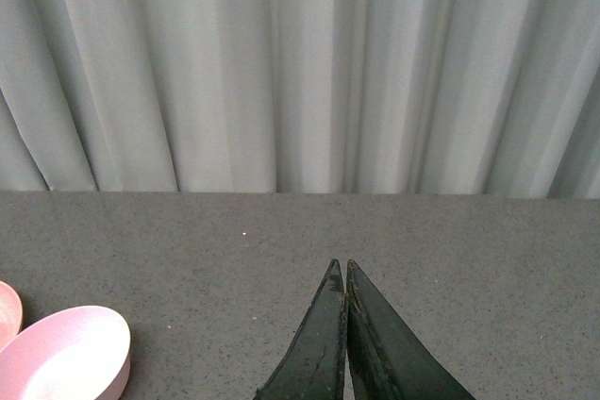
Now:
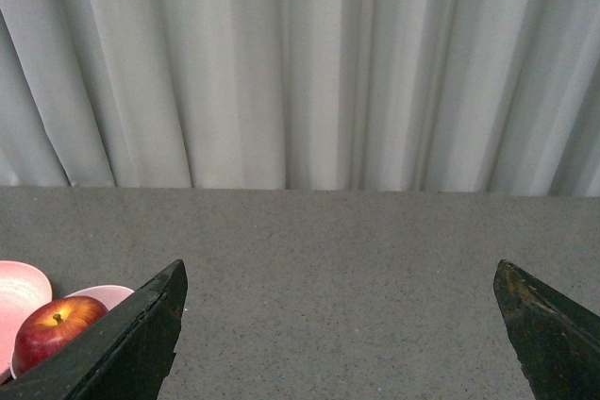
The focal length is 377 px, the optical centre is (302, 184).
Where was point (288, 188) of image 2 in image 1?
[278, 191]
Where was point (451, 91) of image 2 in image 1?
[448, 90]
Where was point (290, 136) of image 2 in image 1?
[280, 137]
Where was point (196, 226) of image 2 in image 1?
[182, 234]
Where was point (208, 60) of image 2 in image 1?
[192, 58]
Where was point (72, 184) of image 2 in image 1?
[50, 188]
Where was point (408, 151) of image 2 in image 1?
[403, 152]
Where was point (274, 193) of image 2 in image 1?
[263, 197]
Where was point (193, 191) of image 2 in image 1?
[179, 195]
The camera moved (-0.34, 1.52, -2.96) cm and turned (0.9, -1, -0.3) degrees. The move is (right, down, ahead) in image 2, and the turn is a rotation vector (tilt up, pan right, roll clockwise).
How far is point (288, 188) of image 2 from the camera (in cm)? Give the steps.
In image 1: (278, 191)
Lens distortion: small
With the camera's turn undone = (278, 191) rotated by (-0.9, 1, 0.3) degrees = (285, 197)
Disparity in y = 197 - 188 = 9 px, too small to triangulate
Depth ≈ 72.0 cm
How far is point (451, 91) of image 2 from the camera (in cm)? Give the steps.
In image 1: (448, 90)
Lens distortion: small
With the camera's turn undone = (448, 90) rotated by (-0.9, 1, 0.3) degrees = (456, 96)
Disparity in x = 456 - 451 = 5 px, too small to triangulate
Depth ≈ 63.9 cm
